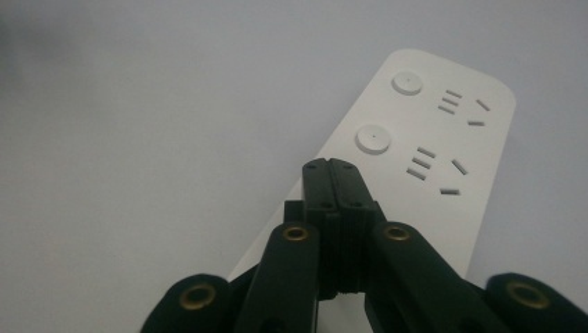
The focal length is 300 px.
How wide must the gripper open to fit around the round button seen at 372,136? [mm]
15
